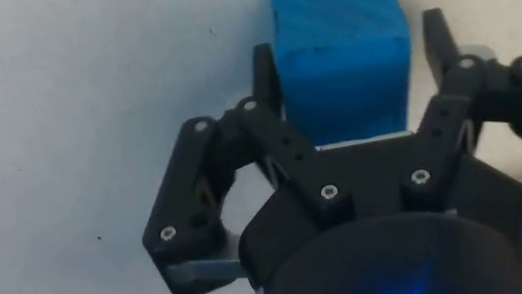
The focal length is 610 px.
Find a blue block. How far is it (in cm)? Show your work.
Pixel: (339, 52)
Edge pixels: (277, 67), (410, 49)
Size in pixels = √((410 − 277)² + (67 − 49)²) = 134 px
Physical size ≈ 4.8 cm
Distance = focal length × physical size / size in pixels = 610 × 4.8 / 134 = 21.9 cm
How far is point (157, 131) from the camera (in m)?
0.308
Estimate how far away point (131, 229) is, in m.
0.356
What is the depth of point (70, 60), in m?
0.278
